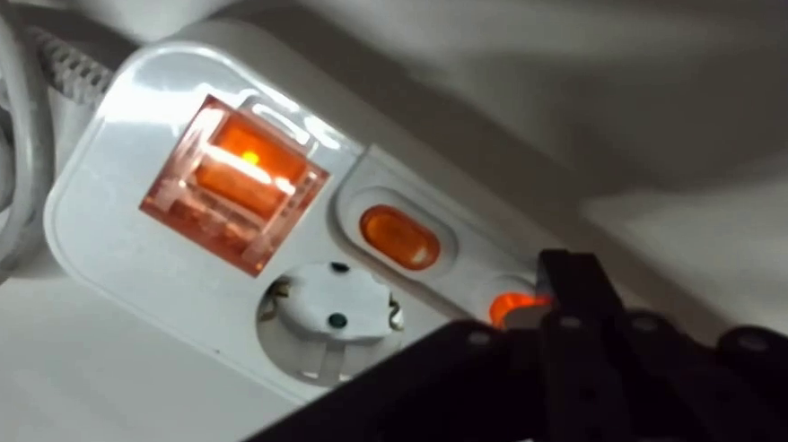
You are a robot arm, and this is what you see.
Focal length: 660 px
Along its longest axis, the end switch seen at (400, 238) measures 2.2 centimetres.
The z-distance from the camera to the large lit orange main switch seen at (233, 183) is 15.9 centimetres.
The width of the end switch seen at (400, 238) is 1.2 centimetres.
The range from the camera to the end switch seen at (400, 238) is 16.7 centimetres.
